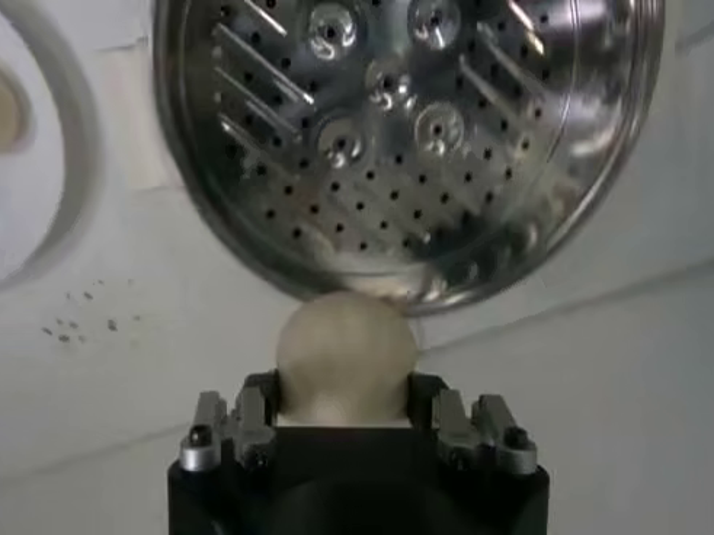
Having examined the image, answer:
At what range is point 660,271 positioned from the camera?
0.594 metres

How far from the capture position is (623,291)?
1.962ft

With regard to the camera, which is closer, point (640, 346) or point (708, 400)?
point (708, 400)

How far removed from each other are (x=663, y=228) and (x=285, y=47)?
489 millimetres

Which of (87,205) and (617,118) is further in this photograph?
(87,205)

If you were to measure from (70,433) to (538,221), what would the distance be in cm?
56.3

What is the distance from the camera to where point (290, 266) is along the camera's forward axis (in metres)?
0.345

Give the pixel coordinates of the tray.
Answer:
[407, 125]

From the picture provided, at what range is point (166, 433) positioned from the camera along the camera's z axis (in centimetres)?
56.4

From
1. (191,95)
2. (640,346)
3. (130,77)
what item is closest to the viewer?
(191,95)

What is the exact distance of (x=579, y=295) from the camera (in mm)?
590

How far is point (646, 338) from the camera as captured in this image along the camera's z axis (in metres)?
0.591

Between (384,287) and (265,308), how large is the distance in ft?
0.695

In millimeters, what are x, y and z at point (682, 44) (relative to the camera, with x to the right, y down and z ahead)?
(319, -219, 493)

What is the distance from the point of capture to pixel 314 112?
323 mm

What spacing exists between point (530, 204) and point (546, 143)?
4.4 cm

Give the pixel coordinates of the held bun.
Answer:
(346, 354)

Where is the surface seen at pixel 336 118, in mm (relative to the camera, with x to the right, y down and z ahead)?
(-15, -102, 327)

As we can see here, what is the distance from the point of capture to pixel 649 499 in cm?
40.0
